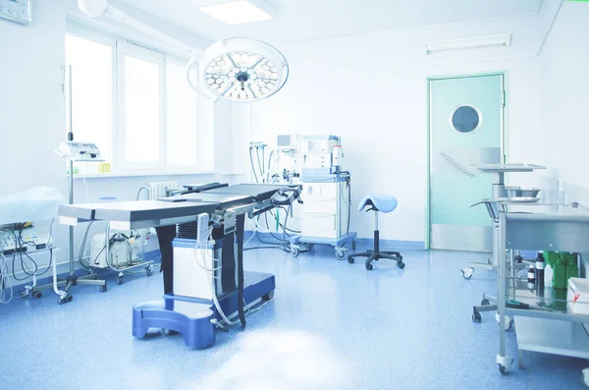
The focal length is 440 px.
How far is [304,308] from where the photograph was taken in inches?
125

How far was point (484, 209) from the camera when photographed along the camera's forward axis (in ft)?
16.7

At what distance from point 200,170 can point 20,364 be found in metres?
3.67

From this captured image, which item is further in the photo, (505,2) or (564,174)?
(505,2)

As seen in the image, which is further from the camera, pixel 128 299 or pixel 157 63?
pixel 157 63

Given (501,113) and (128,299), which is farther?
(501,113)

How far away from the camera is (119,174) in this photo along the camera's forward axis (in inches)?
169

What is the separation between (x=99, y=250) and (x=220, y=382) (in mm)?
2261

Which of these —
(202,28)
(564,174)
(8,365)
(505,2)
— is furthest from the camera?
(202,28)

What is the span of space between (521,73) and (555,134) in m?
1.23

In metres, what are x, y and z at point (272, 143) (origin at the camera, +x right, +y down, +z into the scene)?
(-0.30, -0.70, 6.04)

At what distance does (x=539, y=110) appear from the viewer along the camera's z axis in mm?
4781

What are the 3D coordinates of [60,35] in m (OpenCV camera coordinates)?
(-1.99, -1.35, 3.73)

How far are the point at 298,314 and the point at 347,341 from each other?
0.54m

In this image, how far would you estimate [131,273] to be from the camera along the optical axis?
164 inches

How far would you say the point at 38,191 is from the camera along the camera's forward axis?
3.27 metres

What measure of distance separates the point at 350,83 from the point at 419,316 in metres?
3.44

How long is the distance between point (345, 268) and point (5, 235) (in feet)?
9.61

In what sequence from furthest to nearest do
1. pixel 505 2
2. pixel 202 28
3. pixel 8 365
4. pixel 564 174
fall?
pixel 202 28 → pixel 505 2 → pixel 564 174 → pixel 8 365

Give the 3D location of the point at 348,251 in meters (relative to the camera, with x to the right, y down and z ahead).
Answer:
(0.65, 0.68, 5.27)

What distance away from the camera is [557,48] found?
3711 mm

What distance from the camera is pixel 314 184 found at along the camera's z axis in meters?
4.95

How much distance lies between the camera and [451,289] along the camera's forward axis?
12.0 ft
